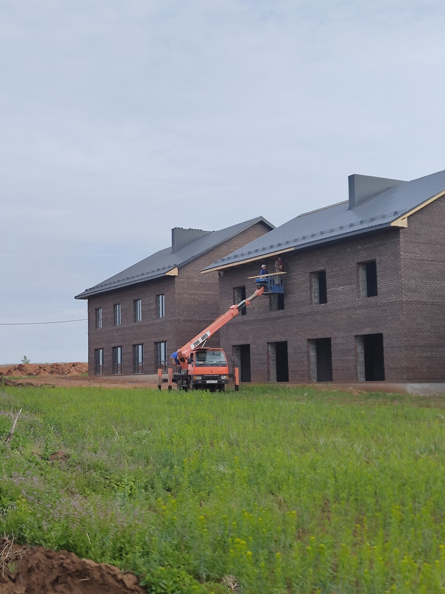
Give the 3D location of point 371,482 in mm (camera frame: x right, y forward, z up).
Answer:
(1868, 8516, -2326)

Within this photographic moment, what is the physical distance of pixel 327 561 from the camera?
6004mm

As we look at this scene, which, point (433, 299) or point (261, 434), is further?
point (433, 299)

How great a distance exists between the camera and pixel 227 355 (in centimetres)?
3481

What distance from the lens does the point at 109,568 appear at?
6.20 m

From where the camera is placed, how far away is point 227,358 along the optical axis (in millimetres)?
34688

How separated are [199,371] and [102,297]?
2121cm

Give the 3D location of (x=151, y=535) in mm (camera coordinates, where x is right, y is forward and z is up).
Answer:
(-713, 6766, -2378)

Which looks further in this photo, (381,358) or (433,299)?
(381,358)

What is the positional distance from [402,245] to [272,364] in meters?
9.36

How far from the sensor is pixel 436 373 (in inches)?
1010

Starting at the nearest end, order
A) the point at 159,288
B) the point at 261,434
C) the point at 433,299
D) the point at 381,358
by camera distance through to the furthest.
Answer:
1. the point at 261,434
2. the point at 433,299
3. the point at 381,358
4. the point at 159,288

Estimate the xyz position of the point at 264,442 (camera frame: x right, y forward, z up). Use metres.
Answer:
(0.75, 11.97, -2.57)

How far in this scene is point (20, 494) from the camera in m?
8.07

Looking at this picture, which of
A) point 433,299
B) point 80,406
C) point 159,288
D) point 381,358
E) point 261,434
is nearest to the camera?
point 261,434

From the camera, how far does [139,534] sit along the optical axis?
22.0 ft

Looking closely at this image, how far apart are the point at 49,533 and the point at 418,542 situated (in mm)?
3672

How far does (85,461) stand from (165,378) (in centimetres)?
2630

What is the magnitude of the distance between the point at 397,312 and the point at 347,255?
12.1 ft

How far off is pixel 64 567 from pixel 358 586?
2.70m

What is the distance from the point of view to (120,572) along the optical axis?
6.18 m

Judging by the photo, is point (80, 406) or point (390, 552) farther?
point (80, 406)

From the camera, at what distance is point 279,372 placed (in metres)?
35.2
